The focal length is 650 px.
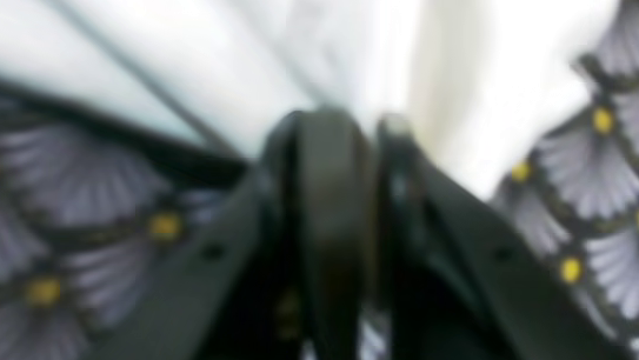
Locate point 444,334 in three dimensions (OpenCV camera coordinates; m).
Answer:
(0.017, 0.021, 0.084)

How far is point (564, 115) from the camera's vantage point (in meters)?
0.164

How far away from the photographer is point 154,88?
0.131m

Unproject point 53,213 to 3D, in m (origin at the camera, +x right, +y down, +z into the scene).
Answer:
(-0.055, 0.007, 0.139)

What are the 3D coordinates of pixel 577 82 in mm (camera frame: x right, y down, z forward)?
(68, -25, 166)

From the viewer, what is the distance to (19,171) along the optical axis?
13.9 centimetres

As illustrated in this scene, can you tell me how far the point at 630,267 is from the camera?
163 mm

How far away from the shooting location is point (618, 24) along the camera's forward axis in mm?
170

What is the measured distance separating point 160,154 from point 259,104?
1.10 inches

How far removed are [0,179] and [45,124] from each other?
1.5cm

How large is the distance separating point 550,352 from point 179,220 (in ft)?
0.317

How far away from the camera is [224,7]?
0.132m

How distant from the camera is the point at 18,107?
138 mm

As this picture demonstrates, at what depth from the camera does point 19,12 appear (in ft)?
0.427

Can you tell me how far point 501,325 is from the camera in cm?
6.8

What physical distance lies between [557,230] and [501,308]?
9.9cm

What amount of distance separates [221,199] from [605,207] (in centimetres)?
9.8
